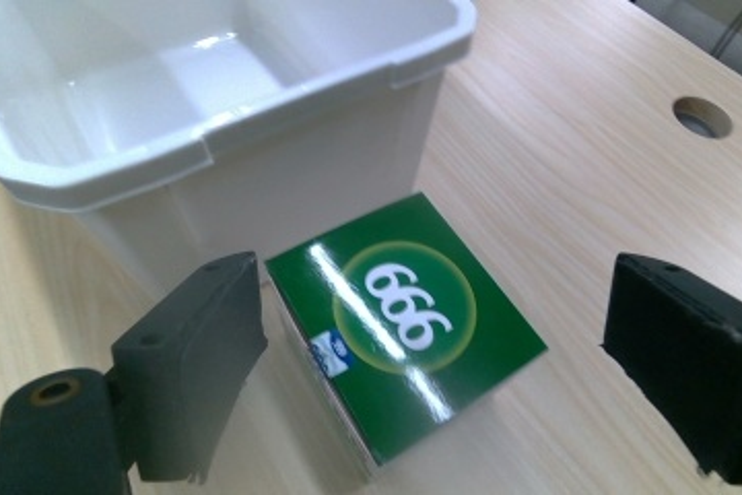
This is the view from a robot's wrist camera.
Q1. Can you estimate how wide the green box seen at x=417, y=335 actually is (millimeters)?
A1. 74 mm.

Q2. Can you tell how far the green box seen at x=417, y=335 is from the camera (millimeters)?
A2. 160 mm.

